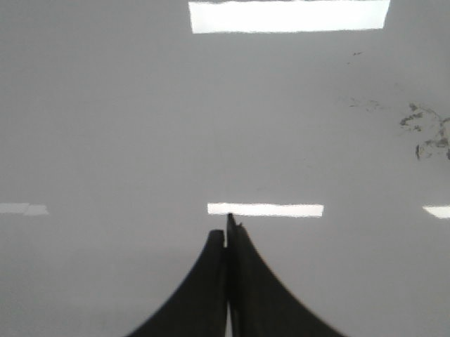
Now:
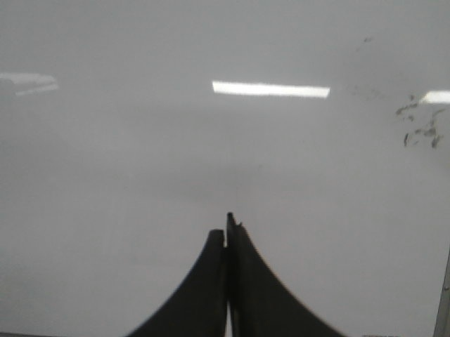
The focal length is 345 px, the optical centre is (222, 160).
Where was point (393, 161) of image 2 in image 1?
[408, 176]
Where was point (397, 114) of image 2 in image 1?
[402, 125]
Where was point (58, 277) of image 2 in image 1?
out of view
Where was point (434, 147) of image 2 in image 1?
[449, 158]
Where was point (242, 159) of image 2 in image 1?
[235, 180]
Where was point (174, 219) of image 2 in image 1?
[155, 257]
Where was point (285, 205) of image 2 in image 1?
[290, 234]
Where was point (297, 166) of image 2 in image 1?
[299, 186]
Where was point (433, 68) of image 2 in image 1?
[429, 78]
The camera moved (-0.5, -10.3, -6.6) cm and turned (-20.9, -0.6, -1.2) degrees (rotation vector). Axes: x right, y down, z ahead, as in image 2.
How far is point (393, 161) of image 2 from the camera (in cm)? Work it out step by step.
Match in image 1: (408, 176)
Lens distortion: small
Without the rotation = (408, 176) rotated by (20.9, 0.6, 1.2) degrees = (423, 50)
Parallax in y = 50 - 161 = -111 px
Pixels from centre = 50 - 160 = -110 px
Depth = (focal length * move down - pixels from centre * move ahead) / parallax = (345 * (-10.3) - (-110) * (-6.6)) / (-111) = (-3553.5 - 726) / (-111) = -4279.5 / (-111) = 38.6 cm
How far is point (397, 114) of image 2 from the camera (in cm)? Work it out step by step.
Match in image 1: (402, 125)
Lens distortion: small
Without the rotation = (402, 125) rotated by (20.9, 0.6, 1.2) degrees = (429, -10)
Parallax in y = -10 - 114 = -124 px
Pixels from centre = -10 - 160 = -170 px
Depth = (focal length * move down - pixels from centre * move ahead) / parallax = (345 * (-10.3) - (-170) * (-6.6)) / (-124) = (-3553.5 - 1122) / (-124) = -4675.5 / (-124) = 37.7 cm
